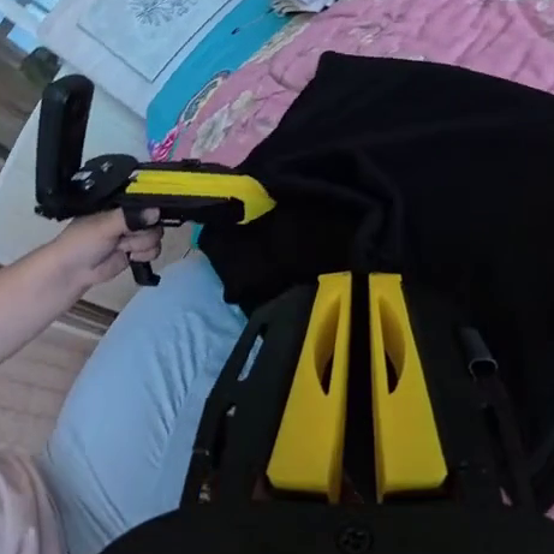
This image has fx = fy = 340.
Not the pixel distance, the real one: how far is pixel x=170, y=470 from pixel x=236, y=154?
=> 16.1in
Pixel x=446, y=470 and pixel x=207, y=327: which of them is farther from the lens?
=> pixel x=207, y=327
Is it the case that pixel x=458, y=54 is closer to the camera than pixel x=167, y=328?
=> yes
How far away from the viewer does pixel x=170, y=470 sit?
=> 13.8in
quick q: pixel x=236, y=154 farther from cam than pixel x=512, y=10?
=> yes
